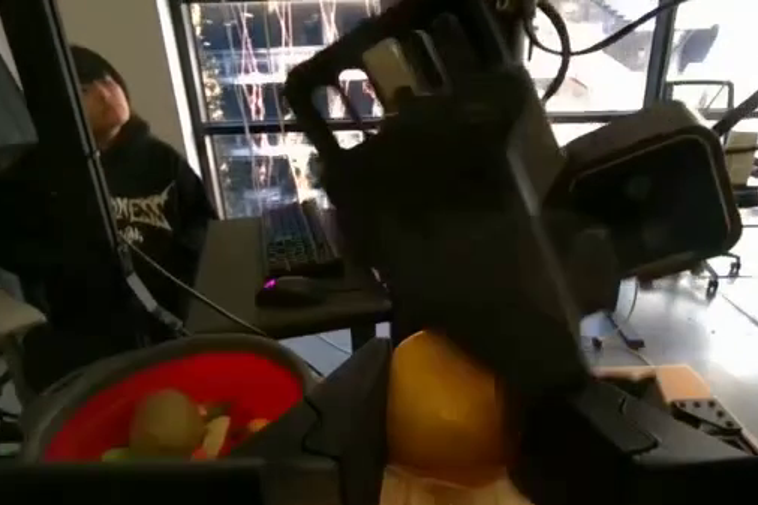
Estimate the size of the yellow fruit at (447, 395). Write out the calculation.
True size ≈ 2.4 cm
Edges: (447, 339), (447, 480)
Size in the image = 480 - 339 = 141 px
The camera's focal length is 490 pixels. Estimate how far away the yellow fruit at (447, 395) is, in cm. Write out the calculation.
Distance = focal length · true size / size in the image = 490 · 2.4 / 141 = 8.3 cm
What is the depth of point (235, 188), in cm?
366.9
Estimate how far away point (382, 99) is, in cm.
13.3
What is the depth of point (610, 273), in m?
0.159
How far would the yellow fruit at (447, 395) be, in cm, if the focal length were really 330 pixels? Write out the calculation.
Distance = focal length · true size / size in the image = 330 · 2.4 / 141 = 5.6 cm
